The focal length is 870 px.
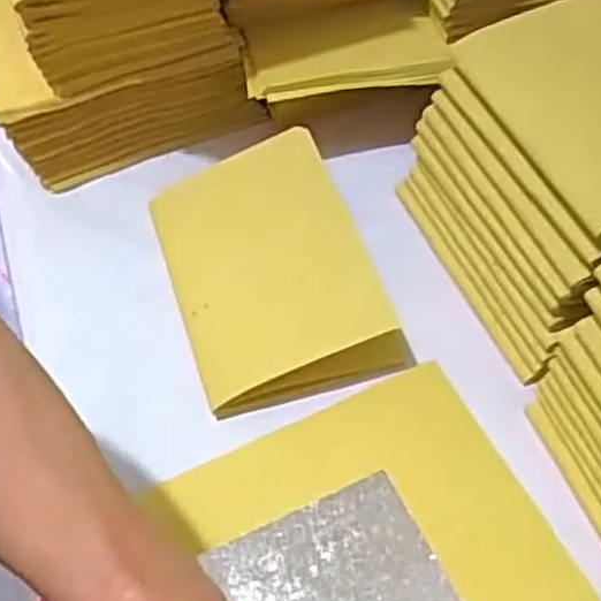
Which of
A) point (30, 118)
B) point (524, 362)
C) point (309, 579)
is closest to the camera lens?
point (309, 579)

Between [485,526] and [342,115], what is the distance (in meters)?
0.311

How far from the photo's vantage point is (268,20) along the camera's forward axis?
1.970 ft

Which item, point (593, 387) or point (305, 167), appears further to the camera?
point (305, 167)

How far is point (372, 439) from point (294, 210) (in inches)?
5.63

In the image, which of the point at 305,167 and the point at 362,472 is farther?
the point at 305,167

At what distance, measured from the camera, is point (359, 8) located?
0.593 m

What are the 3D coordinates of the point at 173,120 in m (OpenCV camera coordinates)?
(-0.088, -0.124, 0.593)

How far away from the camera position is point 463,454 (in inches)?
18.55

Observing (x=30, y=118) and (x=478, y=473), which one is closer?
(x=478, y=473)

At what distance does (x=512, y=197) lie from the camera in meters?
0.484

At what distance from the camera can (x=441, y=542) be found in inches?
17.51

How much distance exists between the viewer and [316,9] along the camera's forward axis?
0.593 metres

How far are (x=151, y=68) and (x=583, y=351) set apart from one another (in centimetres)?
31.7

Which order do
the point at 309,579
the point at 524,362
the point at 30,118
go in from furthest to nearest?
the point at 30,118, the point at 524,362, the point at 309,579

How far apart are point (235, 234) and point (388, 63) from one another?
0.154 metres

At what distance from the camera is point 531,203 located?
0.464 meters

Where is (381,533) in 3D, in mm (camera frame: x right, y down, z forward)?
(41, 119, 446)

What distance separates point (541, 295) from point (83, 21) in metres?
0.309

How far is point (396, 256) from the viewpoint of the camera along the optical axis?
57.9 cm

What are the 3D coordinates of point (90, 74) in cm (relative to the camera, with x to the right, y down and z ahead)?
(-13.3, -14.4, 54.3)

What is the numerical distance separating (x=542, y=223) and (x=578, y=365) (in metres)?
0.076

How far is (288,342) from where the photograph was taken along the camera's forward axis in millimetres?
487
